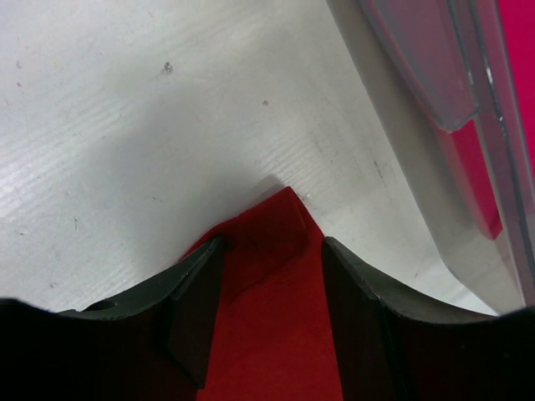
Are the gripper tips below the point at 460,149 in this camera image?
Yes.
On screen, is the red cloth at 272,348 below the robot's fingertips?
Yes.
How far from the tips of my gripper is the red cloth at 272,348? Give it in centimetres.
6.4 cm.
